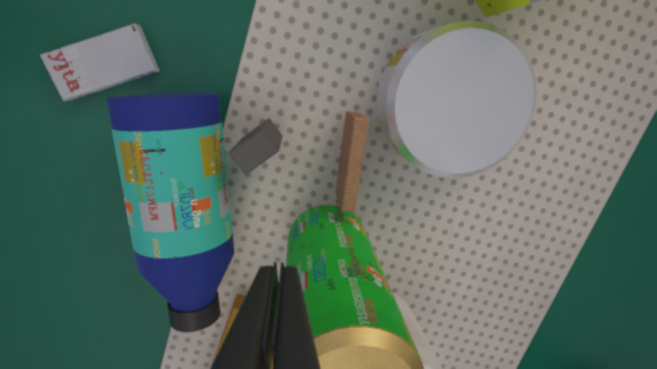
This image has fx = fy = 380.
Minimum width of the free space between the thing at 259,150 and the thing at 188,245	0.7 centimeters
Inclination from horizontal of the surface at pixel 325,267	90 deg
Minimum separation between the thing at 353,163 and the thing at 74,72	11.2 centimeters
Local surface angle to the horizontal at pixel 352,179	1 deg
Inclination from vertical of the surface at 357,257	0 deg
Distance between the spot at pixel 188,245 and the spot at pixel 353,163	9.7 centimeters
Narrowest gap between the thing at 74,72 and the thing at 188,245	1.0 centimeters
